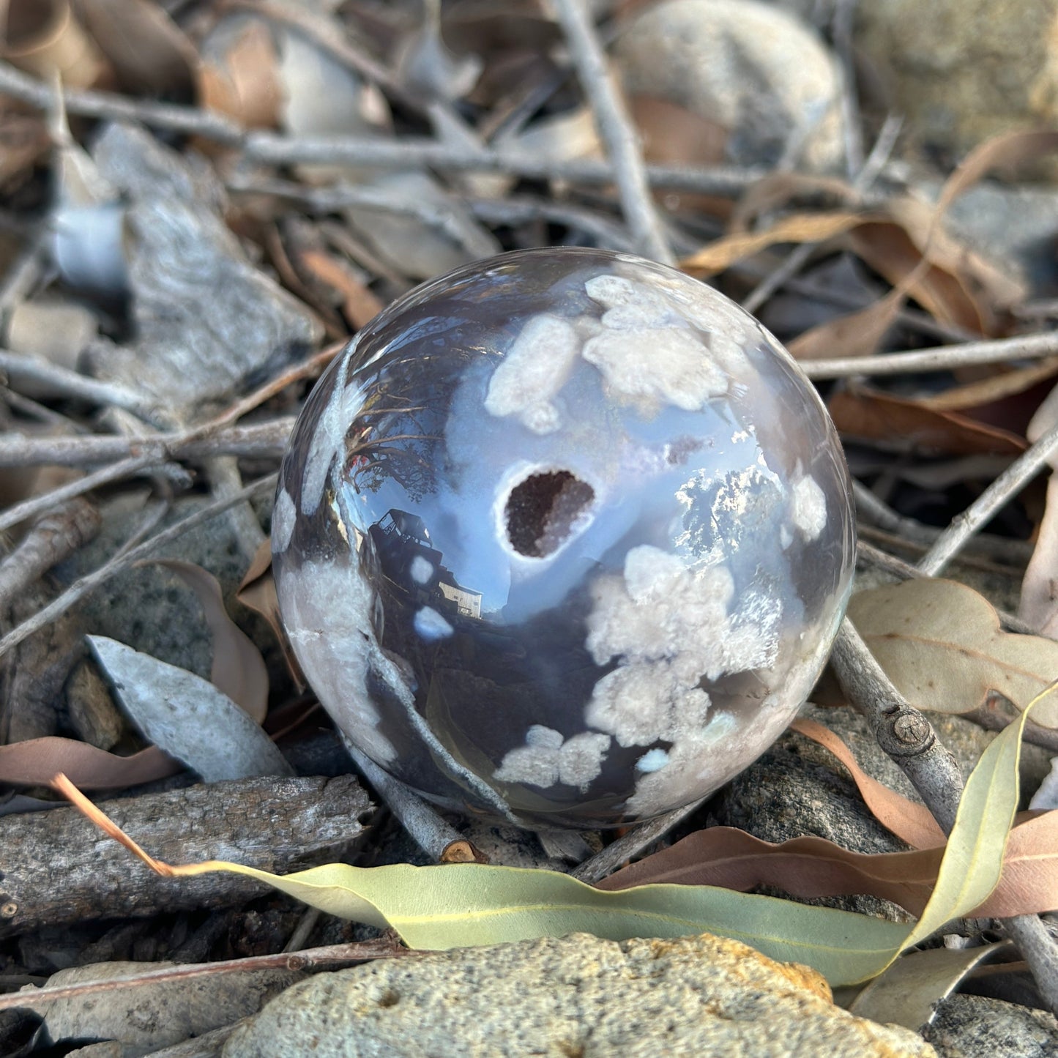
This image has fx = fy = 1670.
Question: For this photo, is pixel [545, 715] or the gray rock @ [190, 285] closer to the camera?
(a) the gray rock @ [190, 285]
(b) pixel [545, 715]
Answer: b

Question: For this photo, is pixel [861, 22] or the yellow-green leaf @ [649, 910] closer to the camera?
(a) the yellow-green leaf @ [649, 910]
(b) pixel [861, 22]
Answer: a

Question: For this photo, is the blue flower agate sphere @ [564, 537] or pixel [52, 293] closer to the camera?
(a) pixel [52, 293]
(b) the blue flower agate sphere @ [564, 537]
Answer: b

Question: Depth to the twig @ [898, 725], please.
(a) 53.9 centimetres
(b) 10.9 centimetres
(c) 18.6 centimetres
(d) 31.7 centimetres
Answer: c

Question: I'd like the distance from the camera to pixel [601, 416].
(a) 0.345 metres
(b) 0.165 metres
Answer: b

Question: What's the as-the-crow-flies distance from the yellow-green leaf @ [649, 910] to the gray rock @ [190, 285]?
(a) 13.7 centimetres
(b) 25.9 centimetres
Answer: a

